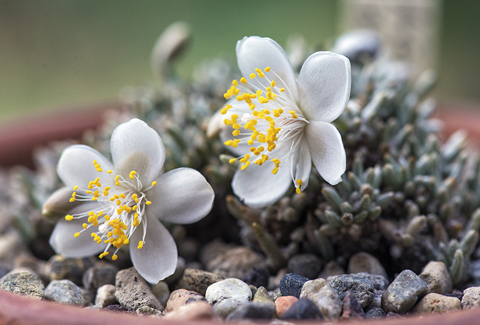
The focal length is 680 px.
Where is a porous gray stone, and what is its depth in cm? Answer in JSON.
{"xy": [134, 291], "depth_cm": 12.0}
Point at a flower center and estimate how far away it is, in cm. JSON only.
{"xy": [265, 120], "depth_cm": 12.5}
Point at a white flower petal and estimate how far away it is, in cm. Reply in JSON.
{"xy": [324, 86], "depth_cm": 11.7}
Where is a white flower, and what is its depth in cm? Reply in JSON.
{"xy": [283, 120], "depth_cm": 12.4}
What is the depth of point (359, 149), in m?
0.138
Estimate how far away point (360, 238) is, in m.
0.130
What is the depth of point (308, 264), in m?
0.130
